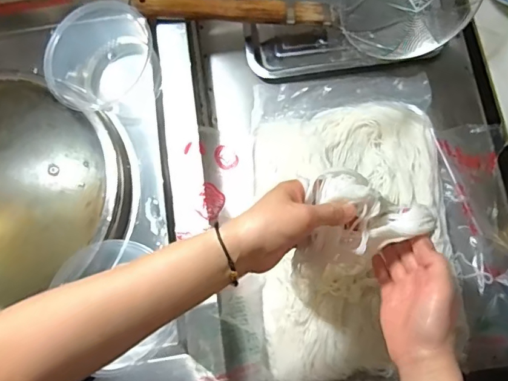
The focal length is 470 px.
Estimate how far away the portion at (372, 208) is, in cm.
43.9
